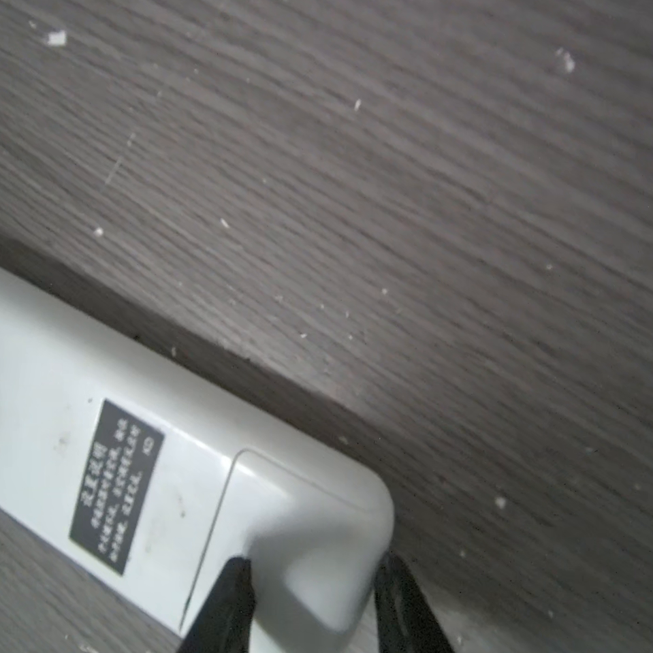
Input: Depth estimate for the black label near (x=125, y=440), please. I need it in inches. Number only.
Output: 4.0
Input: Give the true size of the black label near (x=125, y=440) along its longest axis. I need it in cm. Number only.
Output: 3.4
